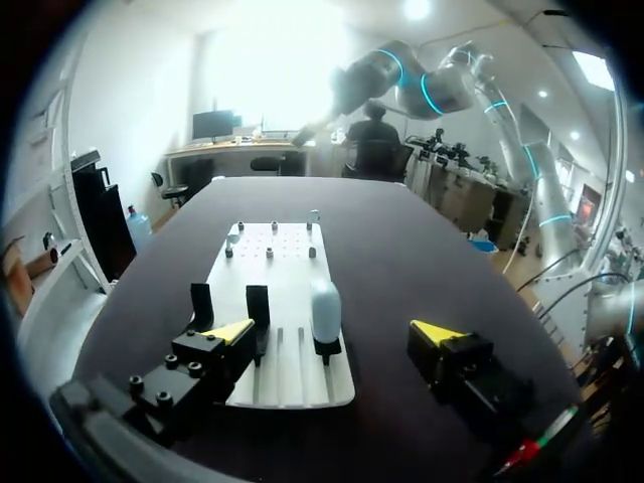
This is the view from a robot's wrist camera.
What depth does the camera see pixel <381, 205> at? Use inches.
20.4 inches
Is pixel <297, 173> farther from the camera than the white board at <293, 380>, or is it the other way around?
pixel <297, 173>
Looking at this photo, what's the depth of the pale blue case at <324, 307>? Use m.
0.152 meters
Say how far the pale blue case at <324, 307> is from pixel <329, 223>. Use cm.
26.6 centimeters
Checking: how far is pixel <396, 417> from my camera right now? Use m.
0.125 meters
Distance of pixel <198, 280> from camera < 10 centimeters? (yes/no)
no
